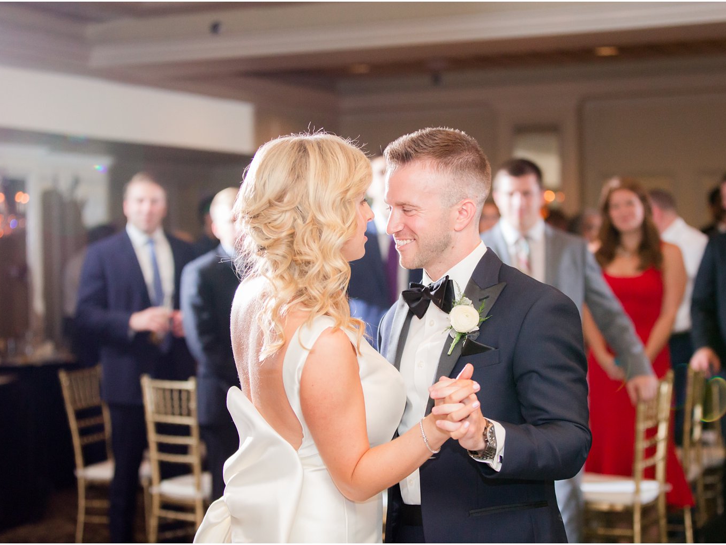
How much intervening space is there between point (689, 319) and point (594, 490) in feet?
7.10

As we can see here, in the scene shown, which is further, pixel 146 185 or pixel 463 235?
pixel 146 185

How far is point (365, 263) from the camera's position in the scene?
14.5 feet

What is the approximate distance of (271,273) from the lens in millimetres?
1926

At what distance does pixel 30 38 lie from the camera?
6.30 meters

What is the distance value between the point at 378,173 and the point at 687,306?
2599mm

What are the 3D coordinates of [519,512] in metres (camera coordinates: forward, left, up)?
(1.99, -0.37, -0.57)

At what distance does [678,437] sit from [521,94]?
536cm

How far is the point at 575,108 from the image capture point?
972cm

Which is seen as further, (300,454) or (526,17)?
(526,17)

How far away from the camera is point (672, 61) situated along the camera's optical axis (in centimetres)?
943

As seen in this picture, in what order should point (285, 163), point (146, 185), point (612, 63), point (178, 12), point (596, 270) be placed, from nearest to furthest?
point (285, 163) < point (596, 270) < point (146, 185) < point (178, 12) < point (612, 63)

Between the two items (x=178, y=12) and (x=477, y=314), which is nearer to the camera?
(x=477, y=314)

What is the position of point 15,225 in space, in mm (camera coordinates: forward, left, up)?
(7134, 2923, 394)

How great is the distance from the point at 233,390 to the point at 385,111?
907 cm

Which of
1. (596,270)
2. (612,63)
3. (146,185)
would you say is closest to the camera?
(596,270)

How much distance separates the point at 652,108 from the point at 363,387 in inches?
350

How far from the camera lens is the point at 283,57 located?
21.1ft

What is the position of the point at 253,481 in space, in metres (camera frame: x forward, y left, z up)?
(2.01, 0.26, -0.50)

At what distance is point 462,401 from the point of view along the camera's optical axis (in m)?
1.68

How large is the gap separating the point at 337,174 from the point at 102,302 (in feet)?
11.8

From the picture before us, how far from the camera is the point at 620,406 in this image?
4.86 metres

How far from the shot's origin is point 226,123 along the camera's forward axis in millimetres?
8641
